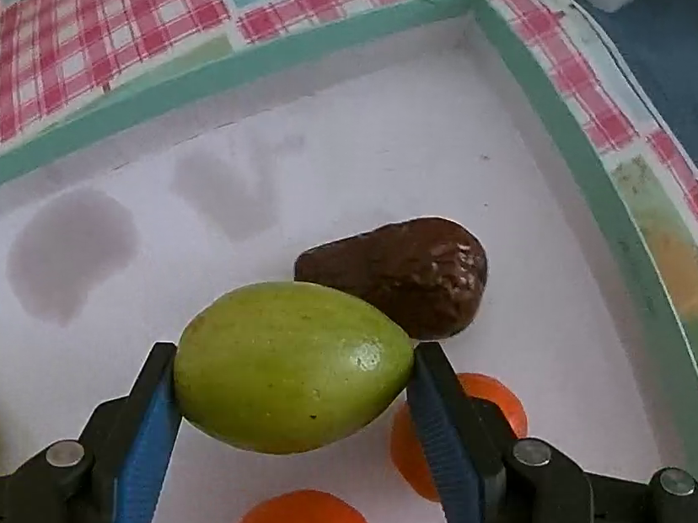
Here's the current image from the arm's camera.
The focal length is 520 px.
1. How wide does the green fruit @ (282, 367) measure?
0.050 m.
